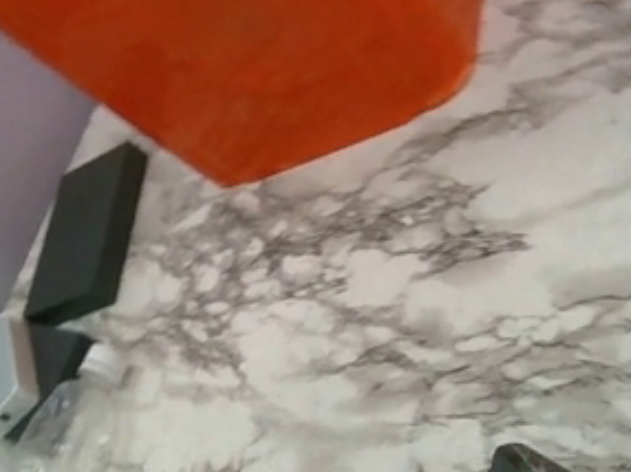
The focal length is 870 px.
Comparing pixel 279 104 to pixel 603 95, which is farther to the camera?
pixel 279 104

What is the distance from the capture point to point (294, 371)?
21.21 inches

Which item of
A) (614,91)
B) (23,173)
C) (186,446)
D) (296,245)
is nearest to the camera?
(614,91)

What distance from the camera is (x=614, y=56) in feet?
1.69

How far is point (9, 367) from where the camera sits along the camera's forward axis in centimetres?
66.6

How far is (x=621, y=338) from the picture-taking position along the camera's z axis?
417 millimetres

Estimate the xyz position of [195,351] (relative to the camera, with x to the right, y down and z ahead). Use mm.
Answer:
(-86, 83, 610)

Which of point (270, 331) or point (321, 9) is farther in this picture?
point (270, 331)

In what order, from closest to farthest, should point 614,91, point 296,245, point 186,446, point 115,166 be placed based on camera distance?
point 614,91, point 186,446, point 296,245, point 115,166

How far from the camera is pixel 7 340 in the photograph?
689mm

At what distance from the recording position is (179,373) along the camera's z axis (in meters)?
0.61

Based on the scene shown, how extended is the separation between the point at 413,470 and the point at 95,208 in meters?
0.42

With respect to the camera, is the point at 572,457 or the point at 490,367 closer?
the point at 572,457

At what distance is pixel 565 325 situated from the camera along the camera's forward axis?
17.30 inches

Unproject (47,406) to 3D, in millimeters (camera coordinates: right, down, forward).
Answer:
(-202, 128, 629)

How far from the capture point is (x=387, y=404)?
1.575 feet

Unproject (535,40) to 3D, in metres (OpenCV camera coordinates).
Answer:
(0.135, -0.118, 0.563)

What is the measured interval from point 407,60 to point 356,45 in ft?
0.12

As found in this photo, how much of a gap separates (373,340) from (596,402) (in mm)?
145

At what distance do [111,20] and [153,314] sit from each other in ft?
0.75

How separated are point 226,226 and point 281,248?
0.07 m

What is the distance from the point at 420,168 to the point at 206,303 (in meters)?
0.18

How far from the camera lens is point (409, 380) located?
481mm
